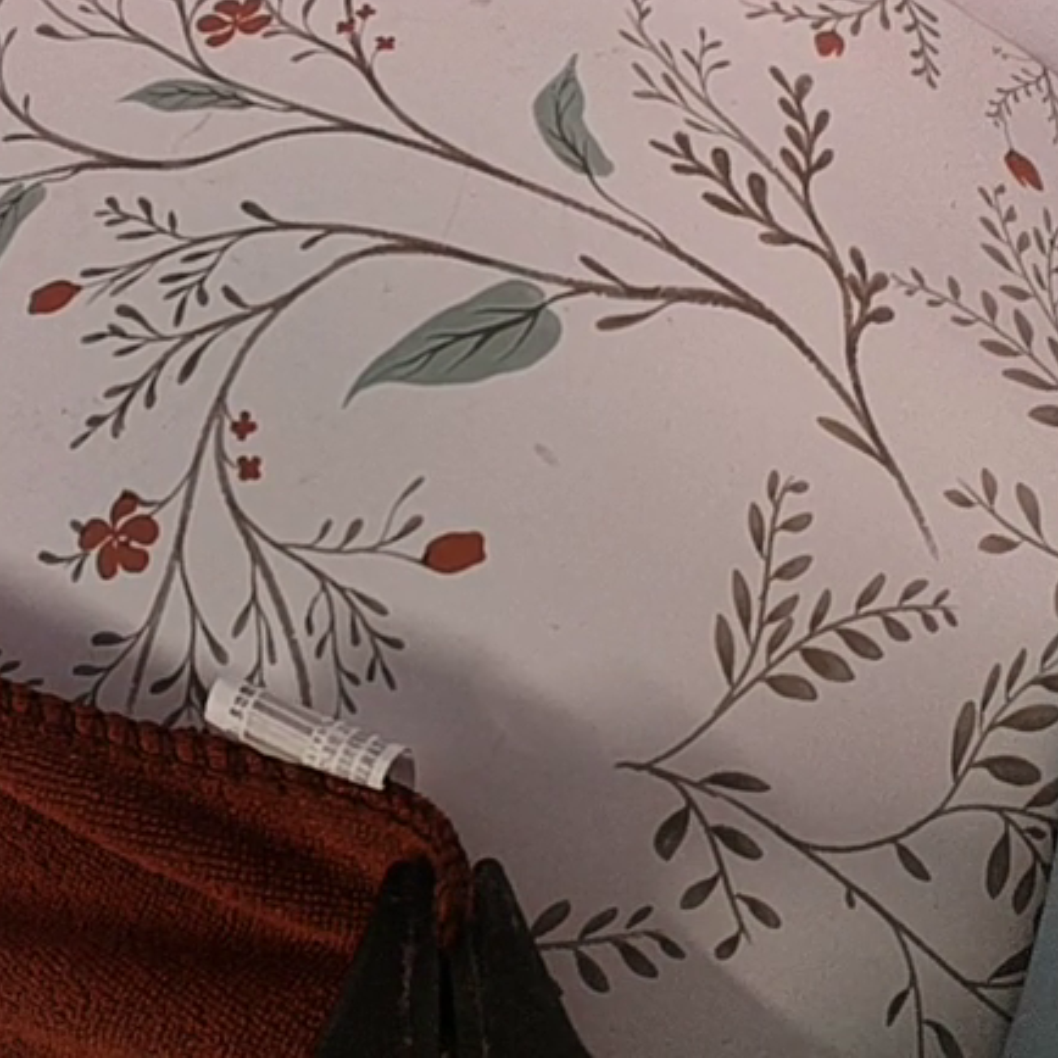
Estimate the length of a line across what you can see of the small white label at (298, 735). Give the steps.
Actual size: about 2.9 cm
Endpoints: (208, 701), (415, 781)
Size in the image = sqrt((415 - 208)^2 + (781 - 701)^2) = 222 px
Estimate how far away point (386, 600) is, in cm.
11.2
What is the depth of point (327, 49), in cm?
14.3
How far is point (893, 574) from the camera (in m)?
0.104
